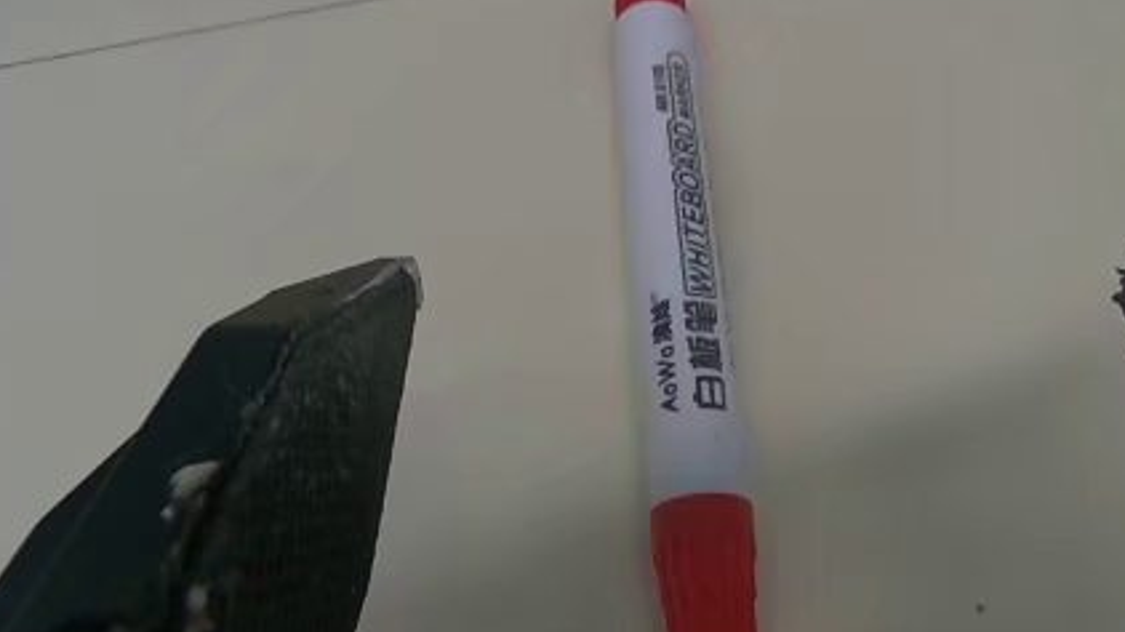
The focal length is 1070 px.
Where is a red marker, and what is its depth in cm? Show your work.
Position in the image: (697, 433)
Opposite edges: (646, 385), (731, 378)
Apparent size = sqrt((731 - 646)^2 + (385 - 378)^2) = 85 px
Physical size: about 1.2 cm
Depth = focal length * physical size / apparent size = 1070 * 1.2 / 85 = 15.1 cm
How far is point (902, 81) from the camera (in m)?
0.191
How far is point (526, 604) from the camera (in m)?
0.135
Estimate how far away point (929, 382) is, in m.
0.154
